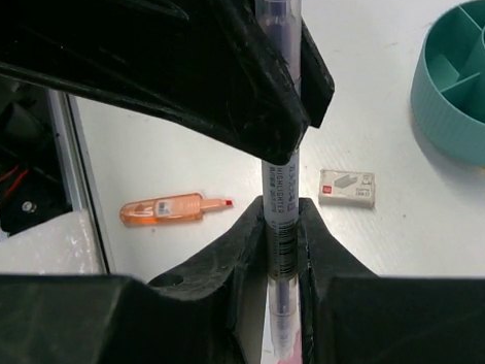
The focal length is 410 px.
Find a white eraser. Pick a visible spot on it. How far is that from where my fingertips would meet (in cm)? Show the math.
Where the fingertips would meet: at (283, 206), depth ≈ 14.9 cm
White eraser: at (342, 188), depth ≈ 39.8 cm
Ahead = object depth - fingertip depth = 39.8 - 14.9 = 24.9 cm
Right of the fingertips ≈ 4.8 cm
Down from the fingertips ≈ 1.4 cm
Distance = √(ahead² + right² + down²) = √(24.9² + 4.8² + 1.4²) = 25.4 cm
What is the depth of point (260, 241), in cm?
11.0
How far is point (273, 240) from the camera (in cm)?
12.4
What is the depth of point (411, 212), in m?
0.398
